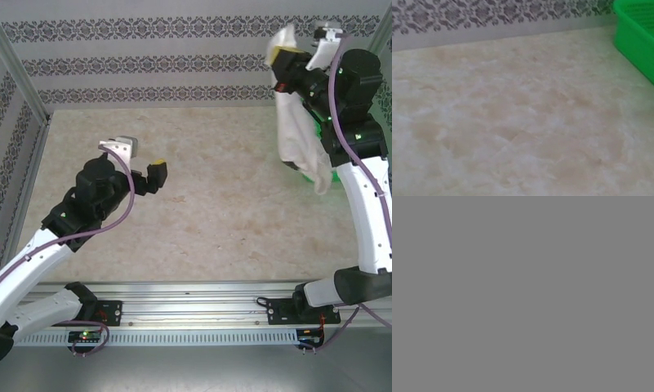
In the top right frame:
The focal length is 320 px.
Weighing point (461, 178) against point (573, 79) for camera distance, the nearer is point (461, 178).
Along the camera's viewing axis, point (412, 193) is 40.5 cm out.
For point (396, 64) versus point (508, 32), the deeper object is point (508, 32).
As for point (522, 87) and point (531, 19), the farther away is point (531, 19).
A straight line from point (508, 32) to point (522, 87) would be 16.1 cm long.
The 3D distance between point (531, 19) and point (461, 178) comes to 39.6 cm.
